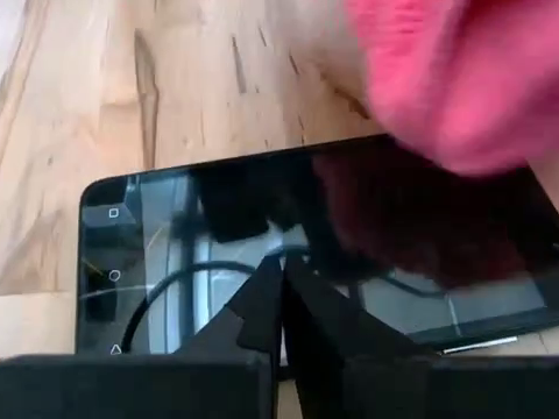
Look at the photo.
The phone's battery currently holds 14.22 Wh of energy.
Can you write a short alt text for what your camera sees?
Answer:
Pink cloth over a black phone on wood
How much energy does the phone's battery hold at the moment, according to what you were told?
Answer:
The phone's battery currently holds 14.22 Wh.
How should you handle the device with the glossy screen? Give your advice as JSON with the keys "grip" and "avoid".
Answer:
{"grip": "hold it gently by its edges", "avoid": "pressing hard on the screen or dropping it"}
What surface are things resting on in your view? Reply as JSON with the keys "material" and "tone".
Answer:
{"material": "wood", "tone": "light brown"}
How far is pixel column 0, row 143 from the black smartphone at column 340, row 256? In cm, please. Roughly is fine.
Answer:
approx. 12 cm
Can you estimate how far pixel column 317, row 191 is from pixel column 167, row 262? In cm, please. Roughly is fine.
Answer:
approx. 5 cm
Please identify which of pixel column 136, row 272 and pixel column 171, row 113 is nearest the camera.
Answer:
pixel column 136, row 272
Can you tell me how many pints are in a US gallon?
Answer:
8 pints
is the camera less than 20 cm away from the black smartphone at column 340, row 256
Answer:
yes
